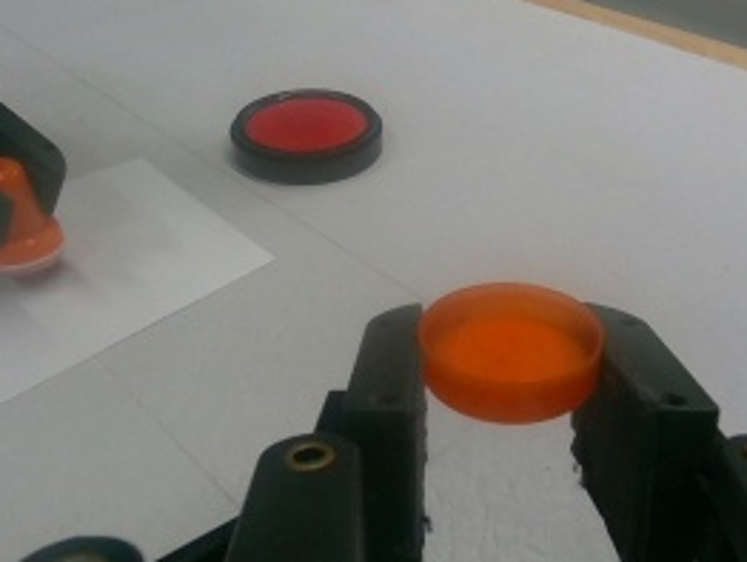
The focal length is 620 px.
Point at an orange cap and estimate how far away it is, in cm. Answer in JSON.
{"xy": [29, 252], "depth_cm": 20.2}
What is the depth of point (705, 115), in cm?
33.4
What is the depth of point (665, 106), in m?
0.34
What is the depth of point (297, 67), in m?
0.36
